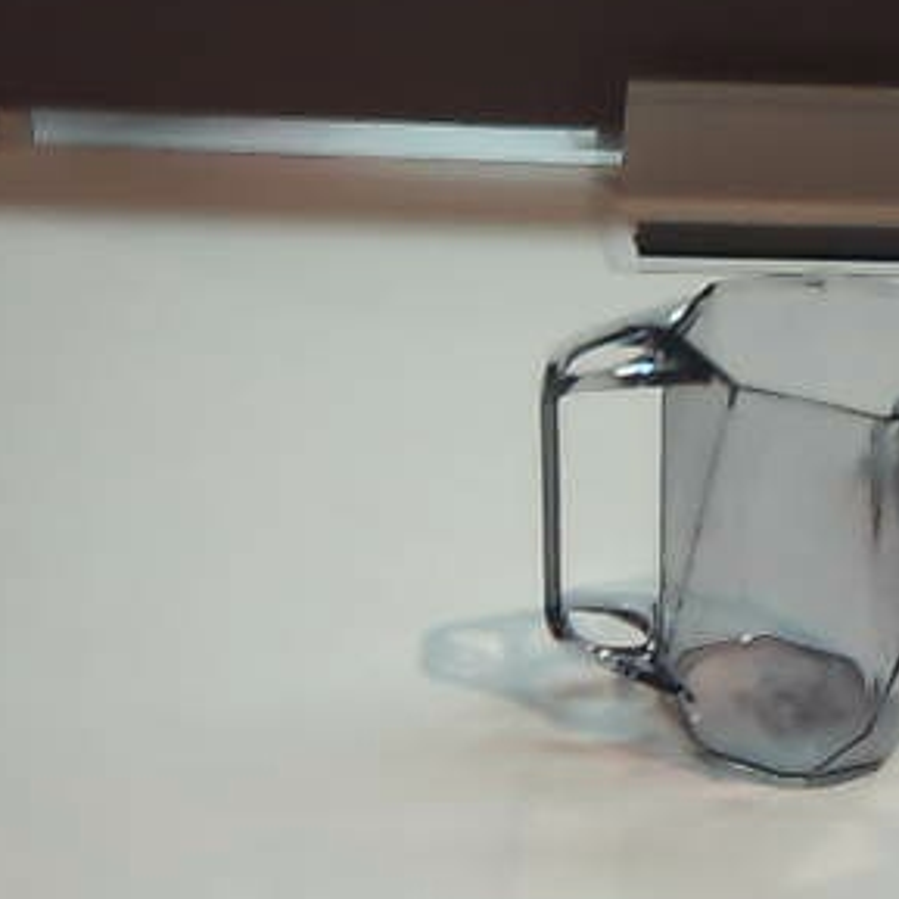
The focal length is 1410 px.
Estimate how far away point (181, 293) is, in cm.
58.9
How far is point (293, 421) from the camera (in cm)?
49.6
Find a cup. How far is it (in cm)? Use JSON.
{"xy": [835, 409], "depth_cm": 28.3}
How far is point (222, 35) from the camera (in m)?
0.71
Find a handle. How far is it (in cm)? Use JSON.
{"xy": [661, 362], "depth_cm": 30.7}
